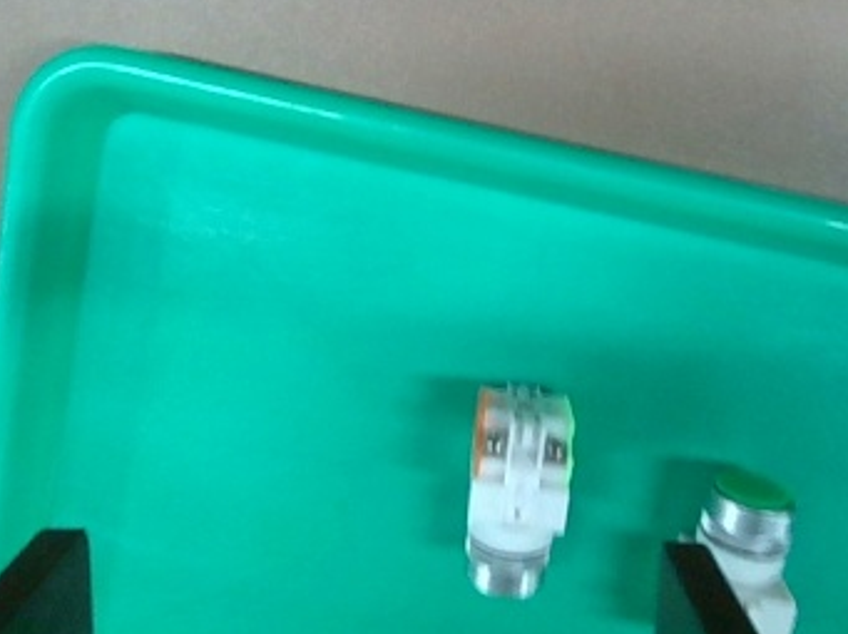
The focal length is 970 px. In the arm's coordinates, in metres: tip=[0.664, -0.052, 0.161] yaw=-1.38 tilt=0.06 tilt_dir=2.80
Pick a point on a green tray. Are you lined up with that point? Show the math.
Green tray: pixel (264, 282)
Where the gripper would land: (421, 347)
Offset right in the image ≈ -0.052 m
Offset up in the image ≈ 0.023 m
Image right, in the arm's axes = (cos(yaw), sin(yaw)) = (cos(-1.38), sin(-1.38)) = (0.190, -0.982)
Image up, in the arm's axes = (-sin(yaw), cos(yaw)) = (0.982, 0.190)
Move = offset right × image right + offset up × image up = -0.052 × (0.190, -0.982) + 0.023 × (0.982, 0.190) = (0.013, 0.055) m
Target = tip + move = (0.664, -0.052) + (0.013, 0.055) = (0.677, 0.003) m
Distance to move = √(0.013² + 0.055²) = 0.057 m
Lined up (within 0.02 m)? 0.057 ≥ 0.02, so no
